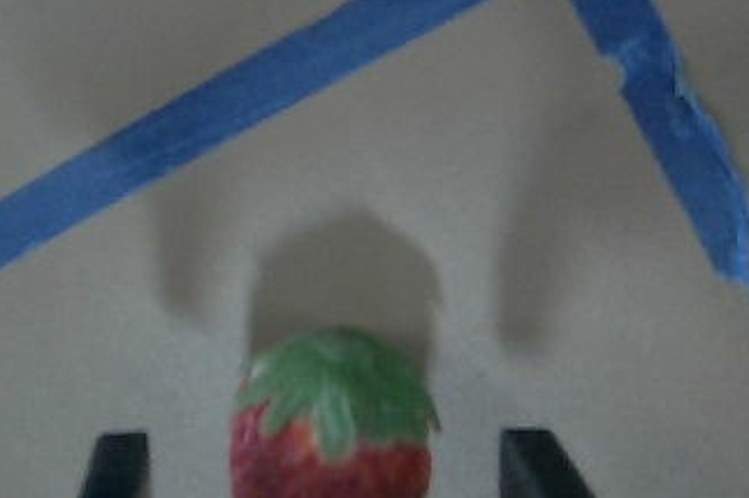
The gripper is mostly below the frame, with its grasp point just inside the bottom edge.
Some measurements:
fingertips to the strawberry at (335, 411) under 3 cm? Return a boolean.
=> true
